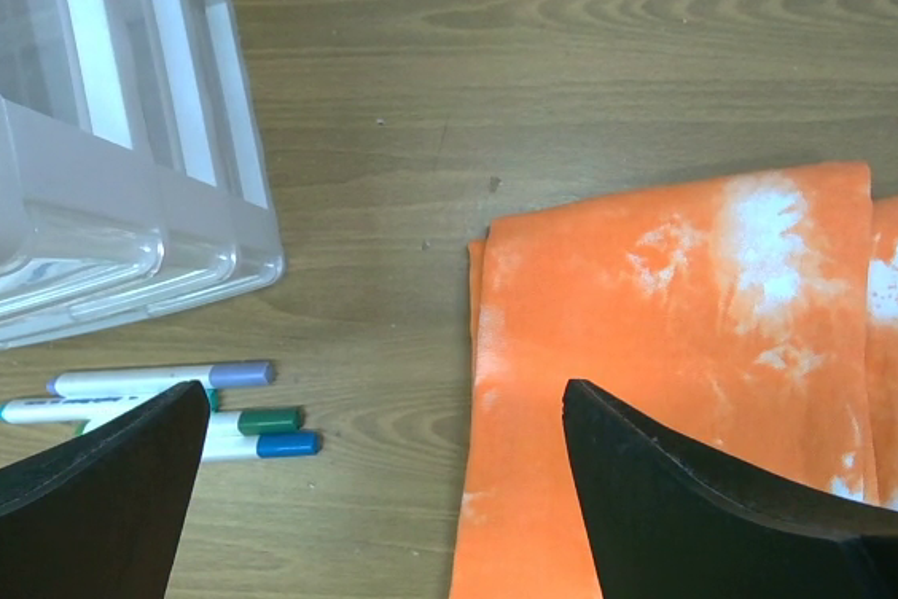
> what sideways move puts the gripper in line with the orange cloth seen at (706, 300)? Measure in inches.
right: 5.5
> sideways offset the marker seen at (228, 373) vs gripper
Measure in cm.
left: 8.6
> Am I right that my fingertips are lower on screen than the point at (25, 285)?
yes
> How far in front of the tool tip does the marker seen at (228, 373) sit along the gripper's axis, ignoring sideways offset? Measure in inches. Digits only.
4.1
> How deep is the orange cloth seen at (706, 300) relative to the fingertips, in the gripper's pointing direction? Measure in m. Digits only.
0.100
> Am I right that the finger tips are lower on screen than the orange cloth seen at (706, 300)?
yes
